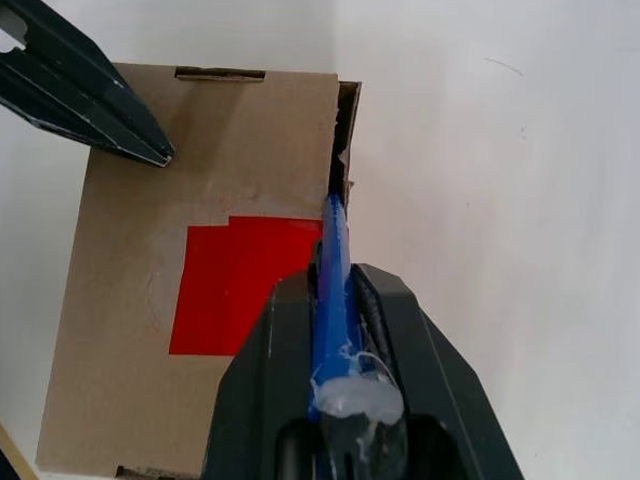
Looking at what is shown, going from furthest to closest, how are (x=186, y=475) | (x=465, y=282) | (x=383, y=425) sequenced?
(x=465, y=282), (x=186, y=475), (x=383, y=425)

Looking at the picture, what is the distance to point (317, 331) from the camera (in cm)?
6.8

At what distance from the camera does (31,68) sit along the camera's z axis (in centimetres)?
12.4

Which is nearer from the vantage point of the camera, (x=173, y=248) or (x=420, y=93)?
(x=173, y=248)

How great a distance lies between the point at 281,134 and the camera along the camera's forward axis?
13.4 cm

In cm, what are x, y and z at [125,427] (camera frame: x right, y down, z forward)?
(-5.2, 5.0, 11.2)

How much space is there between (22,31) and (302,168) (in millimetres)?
91

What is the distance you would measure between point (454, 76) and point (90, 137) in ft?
0.559

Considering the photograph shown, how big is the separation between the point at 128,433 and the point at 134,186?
7.3 cm

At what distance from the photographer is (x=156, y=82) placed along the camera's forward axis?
0.468ft

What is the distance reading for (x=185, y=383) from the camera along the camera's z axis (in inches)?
4.57

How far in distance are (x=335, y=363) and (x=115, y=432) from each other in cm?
8.2

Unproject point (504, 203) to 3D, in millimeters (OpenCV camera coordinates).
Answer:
(86, -17, 203)

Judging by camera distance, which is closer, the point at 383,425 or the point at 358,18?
the point at 383,425

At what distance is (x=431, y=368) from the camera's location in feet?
0.207

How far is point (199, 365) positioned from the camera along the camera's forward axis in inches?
4.63

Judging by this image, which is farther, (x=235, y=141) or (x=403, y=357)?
(x=235, y=141)

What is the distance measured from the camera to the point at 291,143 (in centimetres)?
13.3

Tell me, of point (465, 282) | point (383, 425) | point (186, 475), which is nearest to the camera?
point (383, 425)

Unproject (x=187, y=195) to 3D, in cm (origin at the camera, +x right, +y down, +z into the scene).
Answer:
(-4.1, -1.4, 13.3)

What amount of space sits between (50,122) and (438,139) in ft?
0.530

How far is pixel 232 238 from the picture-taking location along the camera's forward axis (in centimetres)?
12.8

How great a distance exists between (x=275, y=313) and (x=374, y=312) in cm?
1.7
